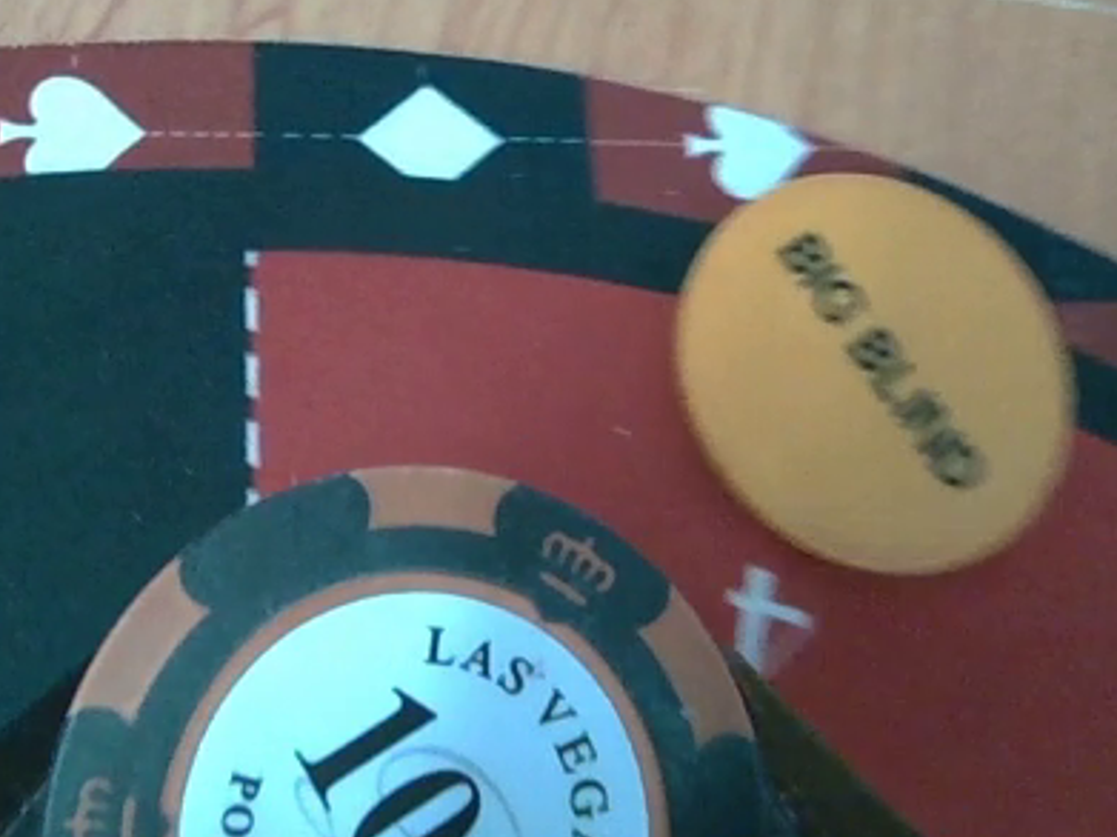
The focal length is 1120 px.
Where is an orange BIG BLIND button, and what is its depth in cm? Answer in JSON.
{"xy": [875, 367], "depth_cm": 13.3}
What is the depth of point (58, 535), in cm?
11.7
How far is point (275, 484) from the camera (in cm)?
12.2
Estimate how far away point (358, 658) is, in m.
0.070
